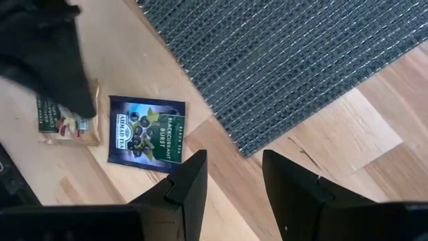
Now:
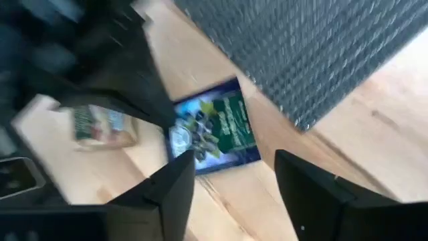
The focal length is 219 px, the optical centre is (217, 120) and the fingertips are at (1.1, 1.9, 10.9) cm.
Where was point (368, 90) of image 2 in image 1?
[300, 132]
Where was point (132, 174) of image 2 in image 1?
[94, 170]
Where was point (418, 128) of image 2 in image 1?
[331, 169]
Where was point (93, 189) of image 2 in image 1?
[56, 180]
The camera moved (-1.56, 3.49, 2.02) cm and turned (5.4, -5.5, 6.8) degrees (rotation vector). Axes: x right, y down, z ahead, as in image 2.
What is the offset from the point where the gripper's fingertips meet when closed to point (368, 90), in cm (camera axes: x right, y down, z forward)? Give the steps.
In image 1: (300, 132)
Lens distortion: small
Corrected for the turn = (300, 132) rotated by (-5.4, 5.5, -6.8) degrees = (328, 142)
Disparity in y = 142 - 90 = 52 px
Pixels from centre = 142 - 120 = 22 px
Depth = (focal length · move down - pixels from centre · move ahead) / disparity = (219 · 3.49 - 22 · 2.02) / 52 = (764.31 - 44.44) / 52 = 719.87 / 52 = 13.8 cm
Right of the camera = (x - centre x) · depth / focal length = (368 - 217) · 13.8 / 219 = 9.5 cm
Down from the camera = (y - centre y) · depth / focal length = (90 - 120) · 13.8 / 219 = -1.9 cm
From the fingertips = (right, down, depth) - fingertips = (9.5, -1.9, 13.8) - (1.1, 1.9, 10.9) = (8.4, -3.8, 2.9) cm
If I closed now, would that point be between the fingertips? no
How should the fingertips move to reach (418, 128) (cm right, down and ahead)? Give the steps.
In image 1: (331, 169)
Lens distortion: small
Corrected for the turn = (331, 169) rotated by (-5.4, 5.5, -6.8) degrees = (369, 178)
Disparity in y = 178 - 128 = 50 px
Pixels from centre = 178 - 120 = 58 px
Depth = (focal length · move down - pixels from centre · move ahead) / disparity = (219 · 3.49 - 58 · 2.02) / 50 = (764.31 - 117.16) / 50 = 647.15 / 50 = 12.9 cm
Right of the camera ≈ 12.0 cm
Down from the camera ≈ 0.5 cm
From the fingertips = (right, down, depth) - fingertips = (12.0, 0.5, 12.9) - (1.1, 1.9, 10.9) = (10.9, -1.4, 2.0) cm
If I closed now, would that point be between the fingertips? no
